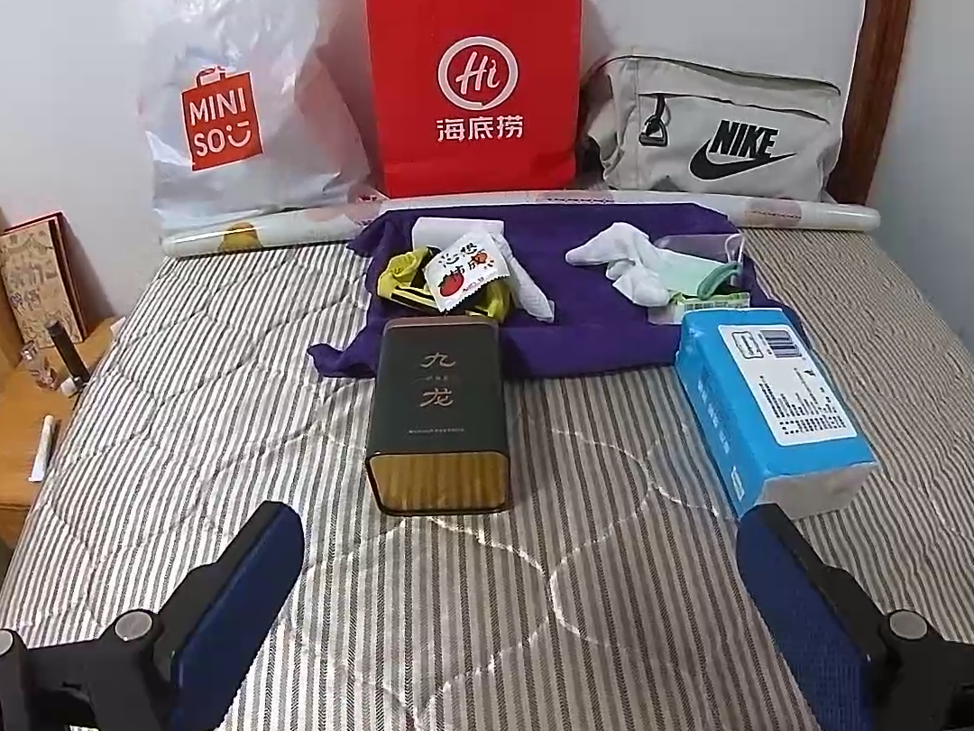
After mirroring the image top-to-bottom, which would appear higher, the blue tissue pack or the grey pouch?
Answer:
The blue tissue pack
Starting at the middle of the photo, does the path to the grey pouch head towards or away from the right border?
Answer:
Towards
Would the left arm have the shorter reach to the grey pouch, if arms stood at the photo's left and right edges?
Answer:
No
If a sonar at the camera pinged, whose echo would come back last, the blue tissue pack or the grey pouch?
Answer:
The grey pouch
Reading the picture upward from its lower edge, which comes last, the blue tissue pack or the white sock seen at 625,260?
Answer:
The white sock
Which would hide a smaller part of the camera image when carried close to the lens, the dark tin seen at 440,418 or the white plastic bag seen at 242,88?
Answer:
The dark tin
